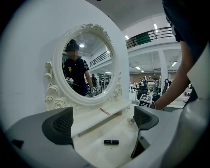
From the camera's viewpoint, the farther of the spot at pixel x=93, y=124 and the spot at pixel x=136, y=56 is the spot at pixel x=136, y=56.
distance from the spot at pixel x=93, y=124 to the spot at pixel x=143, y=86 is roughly 283.6 cm
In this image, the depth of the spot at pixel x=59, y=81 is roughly 20.3 cm.
